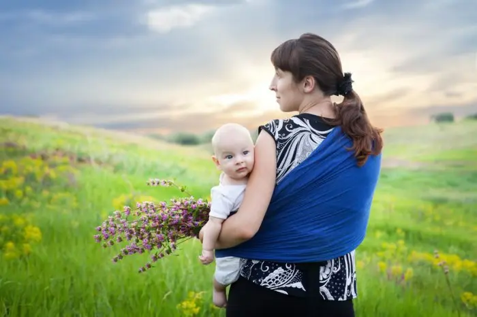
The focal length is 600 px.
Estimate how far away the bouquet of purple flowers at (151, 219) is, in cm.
187.0
